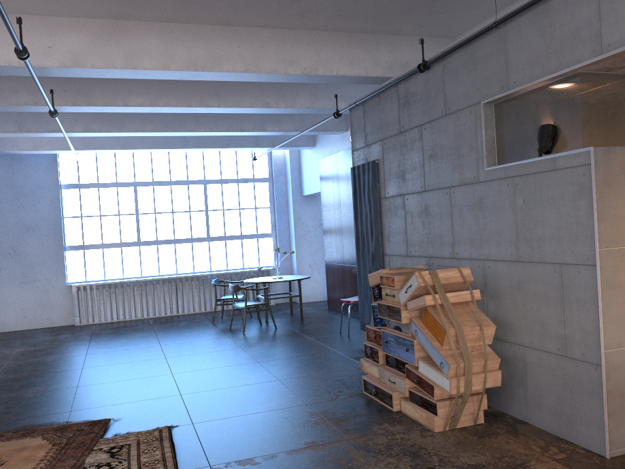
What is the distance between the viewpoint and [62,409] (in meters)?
6.34

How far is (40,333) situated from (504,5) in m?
10.3

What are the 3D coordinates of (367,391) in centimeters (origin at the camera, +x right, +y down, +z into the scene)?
(56, 158, 603)

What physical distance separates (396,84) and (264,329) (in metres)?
5.37

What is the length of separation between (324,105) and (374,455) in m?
5.70

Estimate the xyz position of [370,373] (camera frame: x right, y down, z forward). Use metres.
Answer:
(0.60, 1.42, 6.15)

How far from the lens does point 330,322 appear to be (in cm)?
1084

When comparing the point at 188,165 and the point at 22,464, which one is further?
the point at 188,165

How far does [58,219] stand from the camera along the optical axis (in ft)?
42.4

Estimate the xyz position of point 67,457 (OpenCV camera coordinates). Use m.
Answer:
(-1.93, 1.76, 4.82)

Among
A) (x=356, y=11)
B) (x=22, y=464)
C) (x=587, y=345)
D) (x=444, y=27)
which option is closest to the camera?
(x=587, y=345)

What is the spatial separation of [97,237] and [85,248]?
35 centimetres

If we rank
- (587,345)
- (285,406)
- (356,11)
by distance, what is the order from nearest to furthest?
(587,345)
(285,406)
(356,11)

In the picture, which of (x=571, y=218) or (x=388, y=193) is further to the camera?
(x=388, y=193)

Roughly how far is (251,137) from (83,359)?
567 cm

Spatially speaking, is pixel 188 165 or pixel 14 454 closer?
pixel 14 454

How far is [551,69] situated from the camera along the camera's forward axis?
4380 mm

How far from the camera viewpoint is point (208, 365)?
315 inches

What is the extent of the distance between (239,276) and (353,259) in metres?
3.64

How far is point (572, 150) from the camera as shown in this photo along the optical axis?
13.8 ft

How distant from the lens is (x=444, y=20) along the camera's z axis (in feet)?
22.3

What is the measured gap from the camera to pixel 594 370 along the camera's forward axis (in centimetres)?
413

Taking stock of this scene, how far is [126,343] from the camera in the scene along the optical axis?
10.2m
